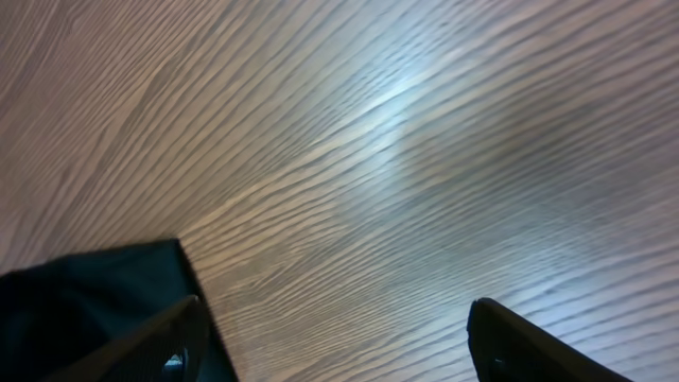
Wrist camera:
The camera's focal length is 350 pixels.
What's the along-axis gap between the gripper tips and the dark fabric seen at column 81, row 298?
~20.6 cm
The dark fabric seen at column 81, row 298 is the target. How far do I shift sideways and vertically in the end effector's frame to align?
Left: 27.1 cm and down: 18.3 cm
